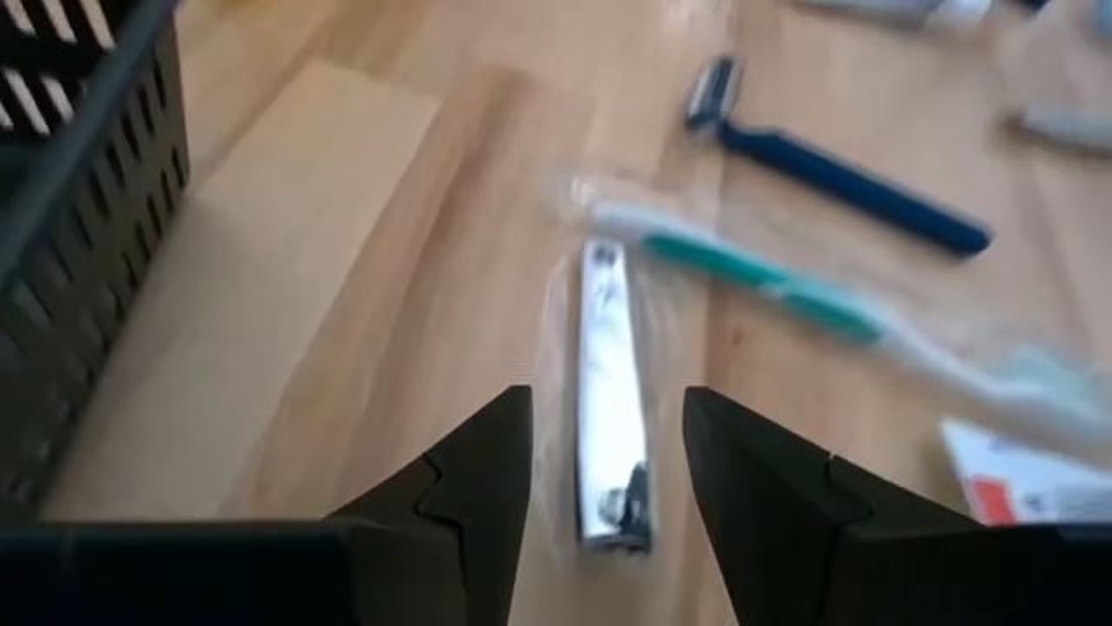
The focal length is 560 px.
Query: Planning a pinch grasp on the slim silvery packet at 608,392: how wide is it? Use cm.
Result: 1.6 cm
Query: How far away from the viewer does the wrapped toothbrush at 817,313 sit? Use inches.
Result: 6.5 in
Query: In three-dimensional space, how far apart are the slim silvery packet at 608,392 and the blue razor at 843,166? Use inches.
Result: 5.0 in
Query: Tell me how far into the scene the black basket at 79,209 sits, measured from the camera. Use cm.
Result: 8.8 cm
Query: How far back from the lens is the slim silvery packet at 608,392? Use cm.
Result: 13.3 cm
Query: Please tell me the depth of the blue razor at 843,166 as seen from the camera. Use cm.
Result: 19.5 cm
